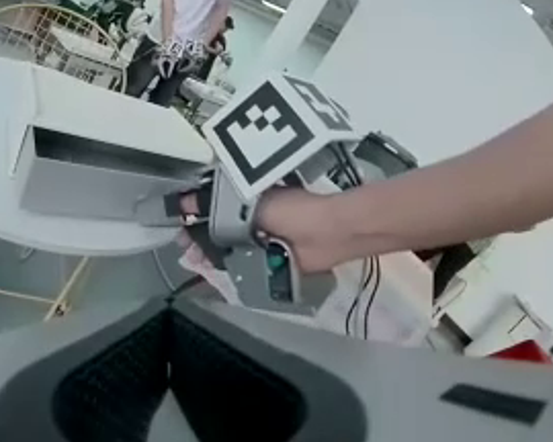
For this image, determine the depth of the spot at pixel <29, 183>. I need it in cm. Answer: 20.3 centimeters.
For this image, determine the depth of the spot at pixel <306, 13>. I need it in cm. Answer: 267.8 centimeters.
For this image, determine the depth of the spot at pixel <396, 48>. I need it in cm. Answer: 323.8 centimeters.
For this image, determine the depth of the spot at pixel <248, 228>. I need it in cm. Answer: 20.7 centimeters.
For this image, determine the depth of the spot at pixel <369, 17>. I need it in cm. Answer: 325.6 centimeters.
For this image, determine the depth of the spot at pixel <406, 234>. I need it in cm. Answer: 23.8 centimeters.
